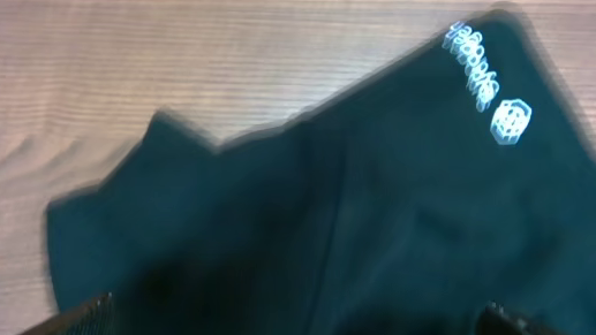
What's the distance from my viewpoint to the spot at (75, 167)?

22.3 cm

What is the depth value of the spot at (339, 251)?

21.0 cm

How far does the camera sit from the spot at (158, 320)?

20.4 cm

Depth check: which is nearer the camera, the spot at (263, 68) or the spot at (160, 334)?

The spot at (160, 334)

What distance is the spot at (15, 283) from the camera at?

21.0 cm

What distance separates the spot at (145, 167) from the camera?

22.1 cm

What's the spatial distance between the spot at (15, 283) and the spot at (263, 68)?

19.0 cm

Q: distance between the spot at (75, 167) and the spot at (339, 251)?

16.3 cm

